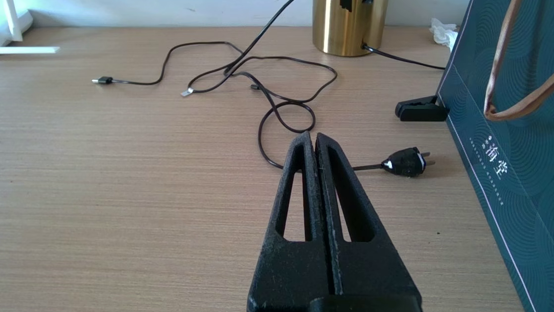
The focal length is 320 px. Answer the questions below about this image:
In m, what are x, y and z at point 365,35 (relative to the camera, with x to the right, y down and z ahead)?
(0.140, -0.188, 0.494)

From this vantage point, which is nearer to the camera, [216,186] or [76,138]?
[216,186]

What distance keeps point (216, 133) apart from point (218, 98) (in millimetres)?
74

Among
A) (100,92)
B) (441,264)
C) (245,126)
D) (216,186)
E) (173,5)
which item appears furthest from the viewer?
(173,5)

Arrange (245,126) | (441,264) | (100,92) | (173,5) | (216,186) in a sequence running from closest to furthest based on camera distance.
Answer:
(441,264)
(216,186)
(245,126)
(100,92)
(173,5)

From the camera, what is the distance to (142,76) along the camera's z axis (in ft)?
1.66

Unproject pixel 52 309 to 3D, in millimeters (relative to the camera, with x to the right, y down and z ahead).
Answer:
(-188, 128, 272)

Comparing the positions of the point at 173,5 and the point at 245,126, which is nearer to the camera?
the point at 245,126

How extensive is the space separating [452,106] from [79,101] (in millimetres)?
511

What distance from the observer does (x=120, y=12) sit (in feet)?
2.00

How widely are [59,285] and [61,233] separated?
0.06 m

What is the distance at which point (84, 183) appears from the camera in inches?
14.31

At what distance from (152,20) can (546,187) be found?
65.0cm

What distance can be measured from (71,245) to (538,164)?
16.36 inches

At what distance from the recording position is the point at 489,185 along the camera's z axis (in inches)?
12.19

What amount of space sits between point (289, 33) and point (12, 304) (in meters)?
0.52

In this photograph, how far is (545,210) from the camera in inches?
9.20

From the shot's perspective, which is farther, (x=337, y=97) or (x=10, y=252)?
(x=337, y=97)

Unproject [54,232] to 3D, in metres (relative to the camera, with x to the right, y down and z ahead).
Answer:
(-0.221, 0.076, 0.323)

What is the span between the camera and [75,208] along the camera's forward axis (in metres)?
0.34

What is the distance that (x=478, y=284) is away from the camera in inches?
10.58

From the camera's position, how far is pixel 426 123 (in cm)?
40.6

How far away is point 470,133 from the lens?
13.71 inches
